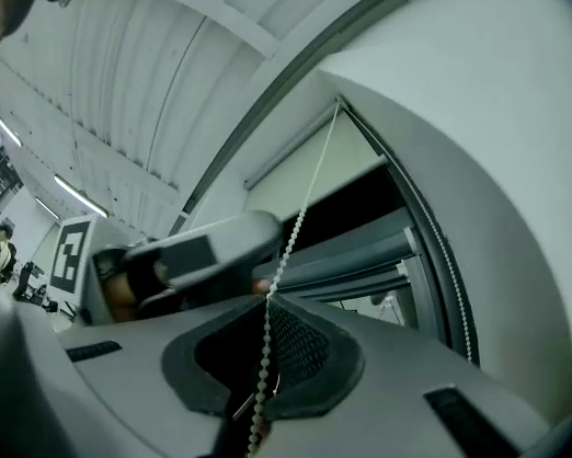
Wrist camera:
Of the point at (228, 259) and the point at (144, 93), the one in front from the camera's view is the point at (228, 259).
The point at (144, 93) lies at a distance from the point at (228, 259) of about 1630 mm.
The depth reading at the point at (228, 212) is 896 mm.
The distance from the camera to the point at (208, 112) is 953 mm.
